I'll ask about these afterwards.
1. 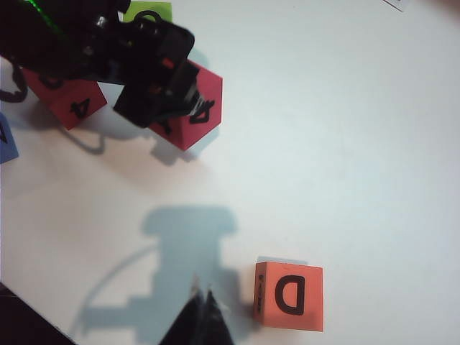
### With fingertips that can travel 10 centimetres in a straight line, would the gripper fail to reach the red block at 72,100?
yes

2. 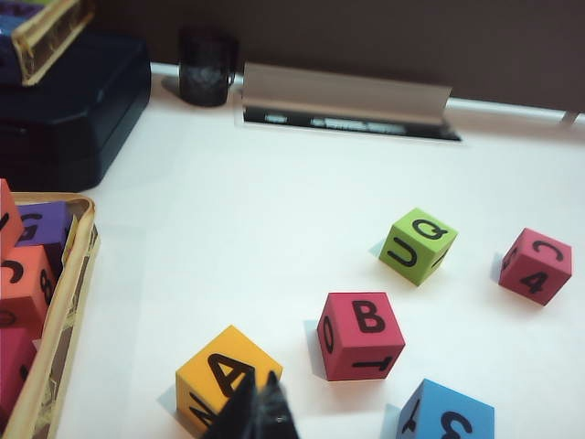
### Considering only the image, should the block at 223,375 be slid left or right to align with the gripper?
right

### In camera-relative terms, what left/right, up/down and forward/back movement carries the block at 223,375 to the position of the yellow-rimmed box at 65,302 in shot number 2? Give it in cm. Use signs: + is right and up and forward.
(-11.5, 4.2, 2.5)

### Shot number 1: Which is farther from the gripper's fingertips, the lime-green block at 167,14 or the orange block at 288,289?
lime-green block

